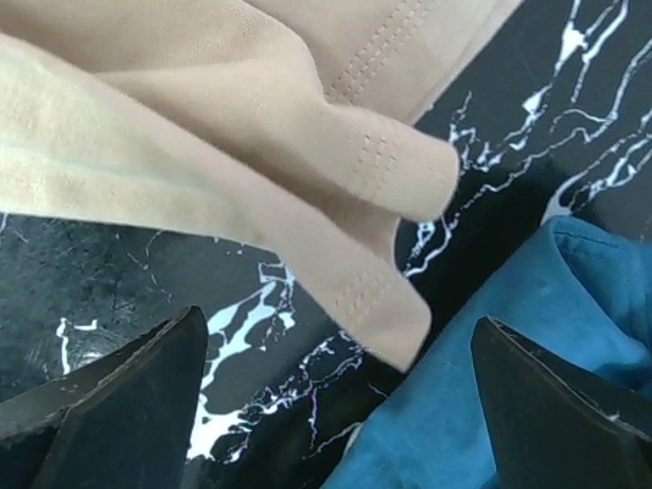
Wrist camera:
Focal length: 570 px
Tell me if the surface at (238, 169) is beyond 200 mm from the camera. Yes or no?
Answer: No.
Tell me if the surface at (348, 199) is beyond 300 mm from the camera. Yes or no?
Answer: No.
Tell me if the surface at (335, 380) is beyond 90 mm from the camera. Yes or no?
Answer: Yes.
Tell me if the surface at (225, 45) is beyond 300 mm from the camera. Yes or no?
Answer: No.
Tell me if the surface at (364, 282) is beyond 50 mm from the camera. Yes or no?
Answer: Yes.
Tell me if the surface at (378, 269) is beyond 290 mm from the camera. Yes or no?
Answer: No.
